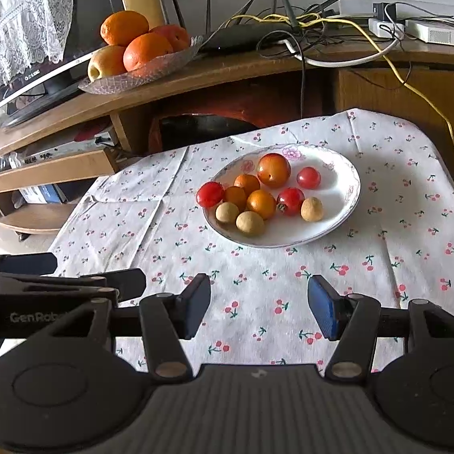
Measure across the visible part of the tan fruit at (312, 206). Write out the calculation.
Actual span ≈ 2.5 cm
Edge pixels: (312, 196), (312, 221)
Span in pixels = 221 − 196 = 25 px
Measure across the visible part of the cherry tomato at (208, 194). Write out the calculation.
Actual span ≈ 3.2 cm
Edge pixels: (197, 203), (221, 185)
Span in pixels = √((221 − 197)² + (203 − 185)²) = 30 px
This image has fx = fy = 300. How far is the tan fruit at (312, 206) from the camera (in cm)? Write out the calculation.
Distance from the camera = focal length × actual span / span in pixels = 300 × 2.5 / 25 = 30.0 cm
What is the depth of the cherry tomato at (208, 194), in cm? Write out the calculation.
Distance from the camera = focal length × actual span / span in pixels = 300 × 3.2 / 30 = 32.0 cm
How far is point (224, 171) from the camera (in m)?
0.371
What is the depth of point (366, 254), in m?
0.273
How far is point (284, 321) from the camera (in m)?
0.241
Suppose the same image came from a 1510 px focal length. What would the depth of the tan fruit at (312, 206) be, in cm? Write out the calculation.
Distance from the camera = focal length × actual span / span in pixels = 1510 × 2.5 / 25 = 151.0 cm
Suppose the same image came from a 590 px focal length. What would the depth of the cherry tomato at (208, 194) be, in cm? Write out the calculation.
Distance from the camera = focal length × actual span / span in pixels = 590 × 3.2 / 30 = 62.9 cm
